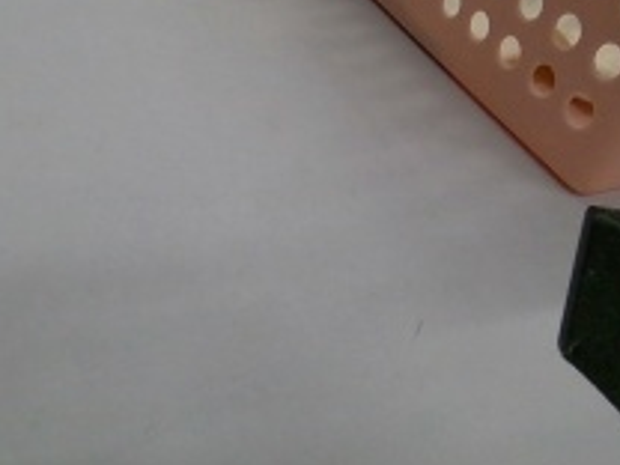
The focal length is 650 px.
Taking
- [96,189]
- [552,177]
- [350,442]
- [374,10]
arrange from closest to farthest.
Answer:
[350,442], [96,189], [552,177], [374,10]

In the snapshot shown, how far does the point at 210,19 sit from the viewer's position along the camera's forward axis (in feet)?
0.86

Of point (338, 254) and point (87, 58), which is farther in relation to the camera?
point (87, 58)

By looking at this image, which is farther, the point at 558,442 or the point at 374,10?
the point at 374,10

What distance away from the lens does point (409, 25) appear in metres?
0.28

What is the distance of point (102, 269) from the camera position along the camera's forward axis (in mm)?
165

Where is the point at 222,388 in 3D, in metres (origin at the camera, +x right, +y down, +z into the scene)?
(-0.021, 0.036, 0.149)

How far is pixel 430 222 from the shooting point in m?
0.20

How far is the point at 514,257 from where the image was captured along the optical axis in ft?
0.65

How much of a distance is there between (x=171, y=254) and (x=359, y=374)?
5.8 cm

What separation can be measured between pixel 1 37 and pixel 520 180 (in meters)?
0.19

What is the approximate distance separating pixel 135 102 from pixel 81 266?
75 mm

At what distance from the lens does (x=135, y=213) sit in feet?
0.59

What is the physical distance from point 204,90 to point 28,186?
0.246ft

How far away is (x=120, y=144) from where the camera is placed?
0.20m

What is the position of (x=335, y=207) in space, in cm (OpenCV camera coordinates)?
(0.7, -0.8, 19.8)

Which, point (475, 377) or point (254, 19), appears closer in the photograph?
point (475, 377)

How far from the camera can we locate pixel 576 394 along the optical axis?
0.551 feet

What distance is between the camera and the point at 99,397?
0.14 meters

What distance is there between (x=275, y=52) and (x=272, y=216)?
0.09 metres

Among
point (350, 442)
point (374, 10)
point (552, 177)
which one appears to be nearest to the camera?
point (350, 442)

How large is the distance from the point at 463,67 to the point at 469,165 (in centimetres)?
4.9

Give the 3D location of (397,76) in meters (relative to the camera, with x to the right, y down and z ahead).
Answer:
(0.032, -0.060, 0.255)
